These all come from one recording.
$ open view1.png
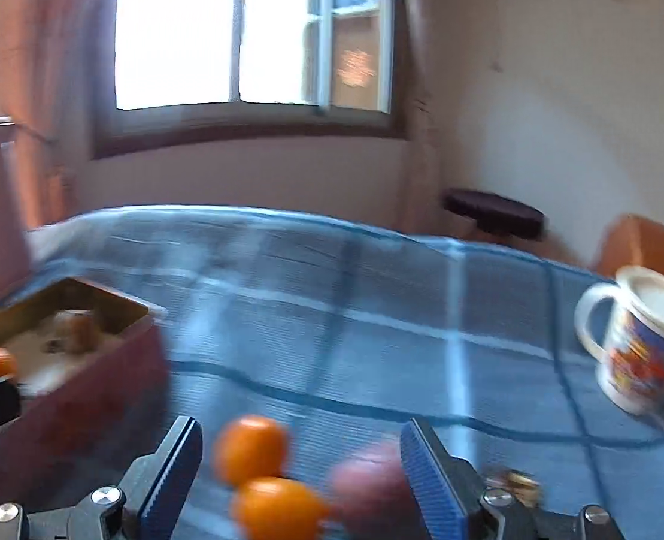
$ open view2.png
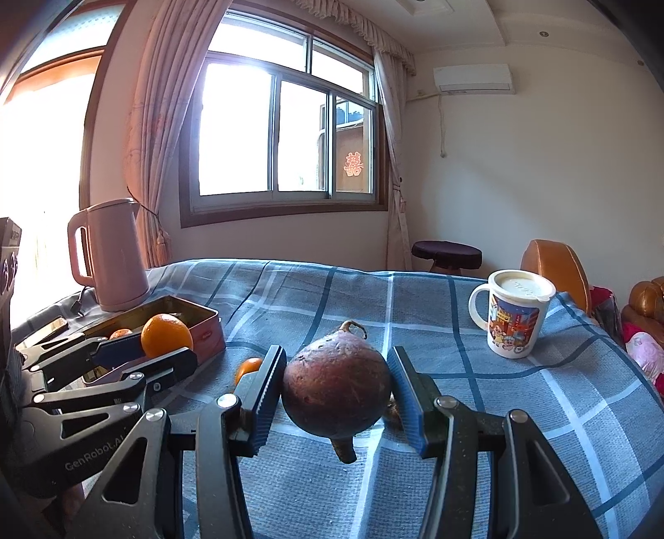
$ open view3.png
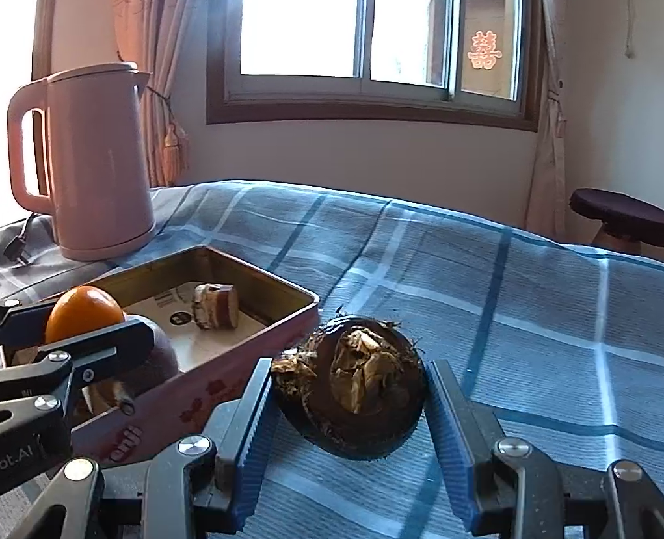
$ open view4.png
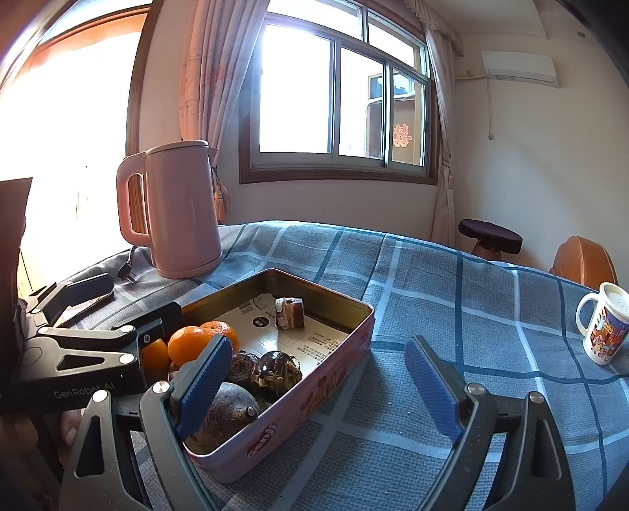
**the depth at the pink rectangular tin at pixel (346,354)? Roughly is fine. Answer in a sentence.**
It's about 19 cm away.

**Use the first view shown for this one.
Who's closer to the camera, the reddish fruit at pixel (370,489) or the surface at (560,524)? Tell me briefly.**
The surface at (560,524), it seems.

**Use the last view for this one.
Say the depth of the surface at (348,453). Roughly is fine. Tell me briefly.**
13 cm from the camera.

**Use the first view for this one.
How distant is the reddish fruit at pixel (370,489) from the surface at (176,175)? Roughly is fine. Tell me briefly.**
roughly 132 cm

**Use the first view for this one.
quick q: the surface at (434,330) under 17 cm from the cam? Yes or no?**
no

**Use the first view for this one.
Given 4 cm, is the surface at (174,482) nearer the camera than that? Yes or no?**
no

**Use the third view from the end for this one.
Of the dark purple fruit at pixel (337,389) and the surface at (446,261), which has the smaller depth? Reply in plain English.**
The dark purple fruit at pixel (337,389), by the look of it.

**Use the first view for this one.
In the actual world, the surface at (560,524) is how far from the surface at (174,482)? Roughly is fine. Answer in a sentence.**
The distance is about 10 cm.

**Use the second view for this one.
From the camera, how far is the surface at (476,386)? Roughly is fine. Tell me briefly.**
23 cm.

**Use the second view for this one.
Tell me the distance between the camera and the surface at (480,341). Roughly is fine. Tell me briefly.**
32 cm or so.

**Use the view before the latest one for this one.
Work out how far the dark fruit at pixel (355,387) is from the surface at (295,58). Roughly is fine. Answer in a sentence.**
I get 144 cm.

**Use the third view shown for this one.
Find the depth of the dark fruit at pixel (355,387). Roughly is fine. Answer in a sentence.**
It's roughly 10 cm from the lens.

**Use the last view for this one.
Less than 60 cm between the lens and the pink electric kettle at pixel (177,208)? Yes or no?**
yes

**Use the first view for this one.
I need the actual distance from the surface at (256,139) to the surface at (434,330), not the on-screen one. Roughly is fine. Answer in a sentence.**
I'd say 134 cm.

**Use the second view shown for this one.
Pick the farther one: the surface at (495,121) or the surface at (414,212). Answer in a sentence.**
It would be the surface at (414,212).

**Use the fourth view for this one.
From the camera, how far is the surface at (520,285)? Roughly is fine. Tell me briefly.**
27 cm, roughly.

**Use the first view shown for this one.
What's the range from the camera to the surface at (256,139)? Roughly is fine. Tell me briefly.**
Roughly 144 cm.

